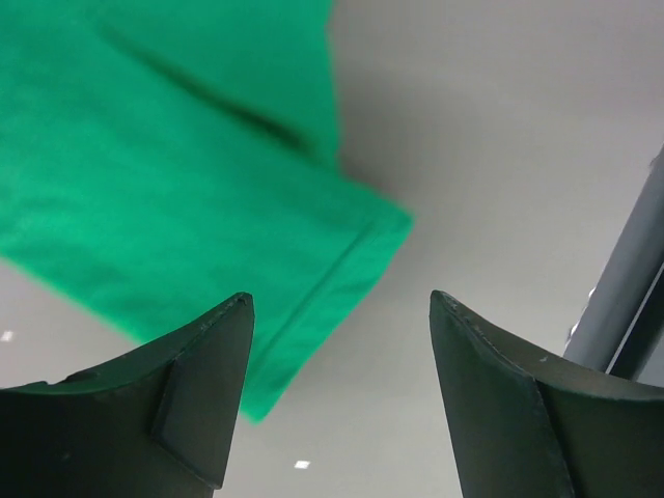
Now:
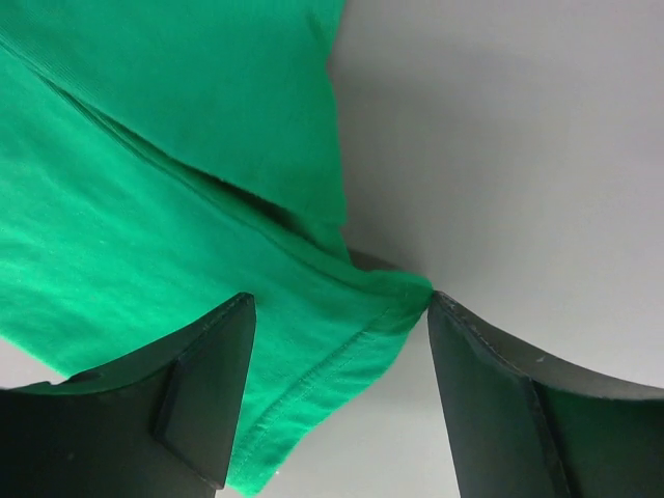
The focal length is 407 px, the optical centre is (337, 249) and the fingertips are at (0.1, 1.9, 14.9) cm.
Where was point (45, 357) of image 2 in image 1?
[81, 298]
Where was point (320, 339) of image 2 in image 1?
[317, 259]
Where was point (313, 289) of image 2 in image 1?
[312, 206]
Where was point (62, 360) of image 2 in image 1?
[96, 301]
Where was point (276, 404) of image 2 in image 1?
[279, 335]
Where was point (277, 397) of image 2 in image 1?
[280, 328]
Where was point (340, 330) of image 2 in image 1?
[335, 247]
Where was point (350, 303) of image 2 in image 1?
[342, 215]
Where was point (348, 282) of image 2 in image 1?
[340, 194]
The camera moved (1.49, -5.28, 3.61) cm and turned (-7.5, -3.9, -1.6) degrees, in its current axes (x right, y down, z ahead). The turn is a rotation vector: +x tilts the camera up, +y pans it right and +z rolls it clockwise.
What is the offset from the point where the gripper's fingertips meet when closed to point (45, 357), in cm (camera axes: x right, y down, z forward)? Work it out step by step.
In image 1: (81, 298)
Lens distortion: small
Without the rotation = (81, 298) rotated by (7.5, 3.9, 1.6) degrees = (119, 237)
Shift in y = 237 - 357 = -120 px
Pixels from centre = 237 - 249 = -12 px
Depth = (focal length * move down - pixels from centre * move ahead) / shift = (407 * (-5.28) - (-12) * 3.61) / (-120) = (-2148.96 - (-43.32)) / (-120) = -2105.64 / (-120) = 17.5 cm
Right of the camera ≈ -12.7 cm
Down from the camera ≈ 4.7 cm
From the fingertips = (right, down, depth) - fingertips = (-12.7, 4.7, 17.5) - (0.1, 1.9, 14.9) = (-12.8, 2.8, 2.6) cm
Would closing now pinch that exact spot? no
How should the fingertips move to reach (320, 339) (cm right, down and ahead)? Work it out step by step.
In image 1: (317, 259)
Lens distortion: small
Without the rotation = (317, 259) rotated by (7.5, 3.9, 1.6) degrees = (345, 205)
Shift in y = 205 - 339 = -134 px
Pixels from centre = 205 - 249 = -44 px
Depth = (focal length * move down - pixels from centre * move ahead) / shift = (407 * (-5.28) - (-44) * 3.61) / (-134) = (-2148.96 - (-158.84)) / (-134) = -1990.12 / (-134) = 14.9 cm
Right of the camera = (x - centre x) * depth / focal length = (320 - 337) * 14.9 / 407 = -0.6 cm
Down from the camera = (y - centre y) * depth / focal length = (339 - 249) * 14.9 / 407 = 3.3 cm
From the fingertips = (right, down, depth) - fingertips = (-0.6, 3.3, 14.9) - (0.1, 1.9, 14.9) = (-0.7, 1.4, 0.0) cm
Would closing now pinch that exact spot? yes
